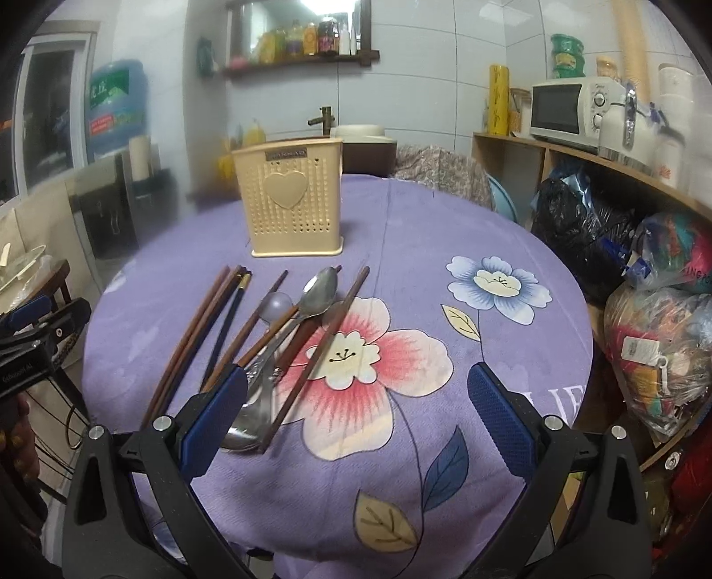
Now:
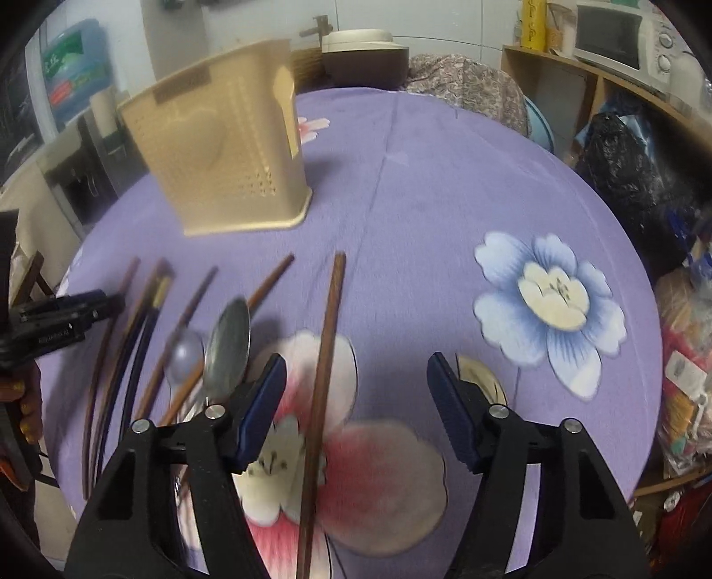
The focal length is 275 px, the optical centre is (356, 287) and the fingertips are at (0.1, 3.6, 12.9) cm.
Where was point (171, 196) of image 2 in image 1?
[255, 224]
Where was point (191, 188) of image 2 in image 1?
[272, 221]
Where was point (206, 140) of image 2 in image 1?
[294, 191]
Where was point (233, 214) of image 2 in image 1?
[297, 243]
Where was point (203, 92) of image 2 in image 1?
[299, 161]
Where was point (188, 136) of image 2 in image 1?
[282, 186]
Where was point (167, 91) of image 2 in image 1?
[274, 154]
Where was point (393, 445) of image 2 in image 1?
[415, 339]
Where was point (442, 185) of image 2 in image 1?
[425, 235]
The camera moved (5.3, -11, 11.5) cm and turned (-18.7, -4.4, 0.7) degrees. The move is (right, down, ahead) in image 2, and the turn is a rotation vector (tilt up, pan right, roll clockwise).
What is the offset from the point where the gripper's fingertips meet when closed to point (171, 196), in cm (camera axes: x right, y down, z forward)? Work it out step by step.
Match in image 1: (255, 224)
Lens distortion: too large to triangulate
Depth by eye: about 19.9 cm
Right of the camera: about -17.0 cm
Down from the camera: about -8.4 cm
From the fingertips = (right, down, depth) - fingertips = (-17.0, -8.4, 19.9) - (0.1, 3.6, 12.9) = (-17.1, -12.0, 7.0) cm
Between the fingers? no
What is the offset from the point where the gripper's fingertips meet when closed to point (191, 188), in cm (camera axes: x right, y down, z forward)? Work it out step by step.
Match in image 1: (272, 221)
Lens distortion: too large to triangulate
Depth by eye: about 19.3 cm
Right of the camera: about -14.2 cm
Down from the camera: about -8.5 cm
From the fingertips = (right, down, depth) - fingertips = (-14.2, -8.5, 19.3) - (0.1, 3.6, 12.9) = (-14.3, -12.1, 6.4) cm
Between the fingers? no
